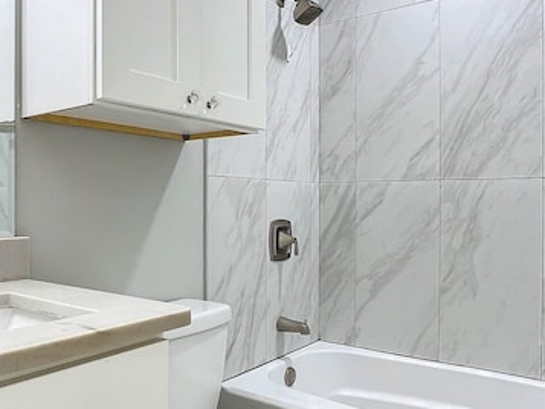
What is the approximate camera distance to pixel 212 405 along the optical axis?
64.2 inches

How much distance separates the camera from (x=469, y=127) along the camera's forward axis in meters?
2.23

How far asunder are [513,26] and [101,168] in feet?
5.45

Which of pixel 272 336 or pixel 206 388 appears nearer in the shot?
pixel 206 388

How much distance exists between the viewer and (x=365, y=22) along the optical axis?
246 centimetres

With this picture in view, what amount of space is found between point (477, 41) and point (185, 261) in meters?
1.46

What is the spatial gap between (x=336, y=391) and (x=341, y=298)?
0.42 m

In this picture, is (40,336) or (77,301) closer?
(40,336)

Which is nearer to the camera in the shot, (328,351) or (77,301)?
(77,301)

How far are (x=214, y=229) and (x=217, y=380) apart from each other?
0.56m

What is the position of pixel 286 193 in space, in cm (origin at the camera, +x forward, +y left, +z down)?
(237, -6, -5)

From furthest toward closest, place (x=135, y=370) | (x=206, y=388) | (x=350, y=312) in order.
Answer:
(x=350, y=312) → (x=206, y=388) → (x=135, y=370)

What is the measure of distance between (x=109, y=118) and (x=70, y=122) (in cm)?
12

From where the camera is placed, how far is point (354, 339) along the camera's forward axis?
2510 mm

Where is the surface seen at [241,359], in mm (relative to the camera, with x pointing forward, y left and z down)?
(2107, 126, 615)

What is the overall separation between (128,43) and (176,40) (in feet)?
0.50

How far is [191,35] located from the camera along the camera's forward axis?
1.32 m

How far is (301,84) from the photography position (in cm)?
247

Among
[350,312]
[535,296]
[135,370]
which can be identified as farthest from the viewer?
[350,312]

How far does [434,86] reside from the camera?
2303mm

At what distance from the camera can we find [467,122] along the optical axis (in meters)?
2.24

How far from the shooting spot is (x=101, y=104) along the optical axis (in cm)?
115

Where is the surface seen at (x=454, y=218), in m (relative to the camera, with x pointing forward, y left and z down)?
(2.27, -0.74, 0.06)
